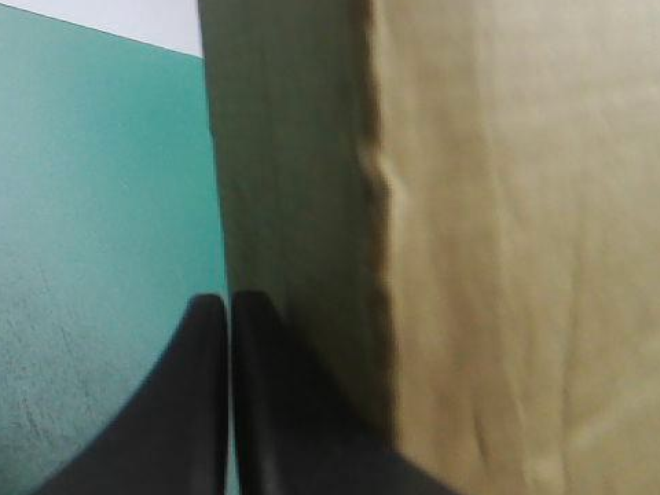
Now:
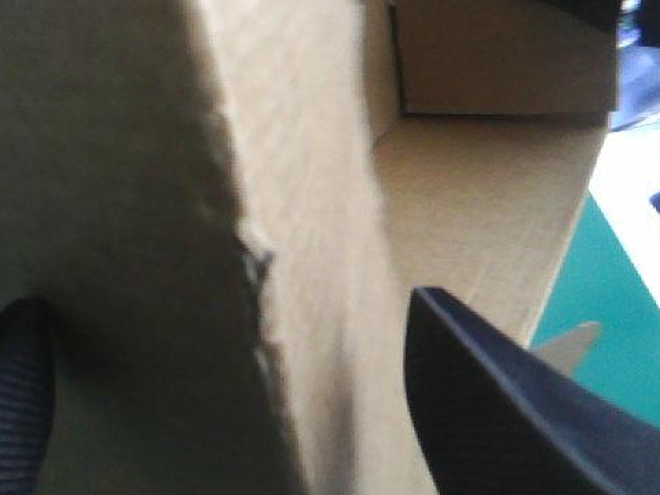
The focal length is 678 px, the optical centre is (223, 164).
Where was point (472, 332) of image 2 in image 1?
on the gripper
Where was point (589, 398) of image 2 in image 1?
on the gripper
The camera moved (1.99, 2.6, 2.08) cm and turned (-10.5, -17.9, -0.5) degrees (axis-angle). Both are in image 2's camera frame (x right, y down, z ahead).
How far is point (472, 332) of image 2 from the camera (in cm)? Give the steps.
Match in image 1: it moves with the camera, so can't triangulate
Depth ≈ 9.8 cm
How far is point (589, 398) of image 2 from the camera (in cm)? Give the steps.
Match in image 1: it moves with the camera, so can't triangulate
Depth ≈ 8.2 cm
